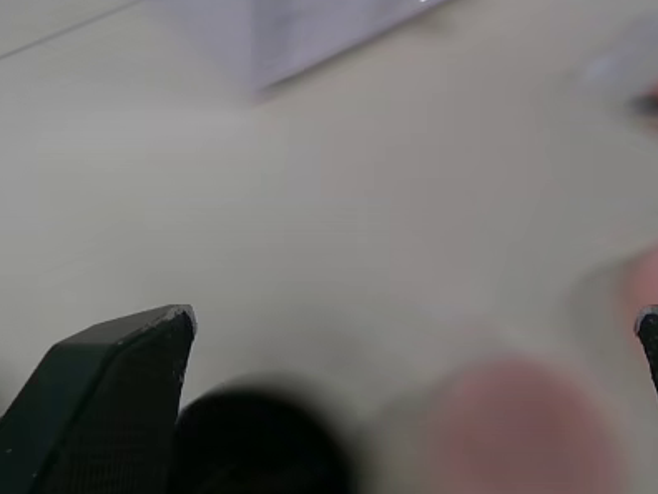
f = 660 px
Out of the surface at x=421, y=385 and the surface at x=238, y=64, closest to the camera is the surface at x=421, y=385.
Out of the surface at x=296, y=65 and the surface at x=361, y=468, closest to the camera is the surface at x=361, y=468.
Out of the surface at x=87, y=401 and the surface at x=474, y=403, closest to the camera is the surface at x=87, y=401.
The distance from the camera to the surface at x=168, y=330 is 3.6 inches.
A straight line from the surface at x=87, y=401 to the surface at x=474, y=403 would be 5.7 inches long.
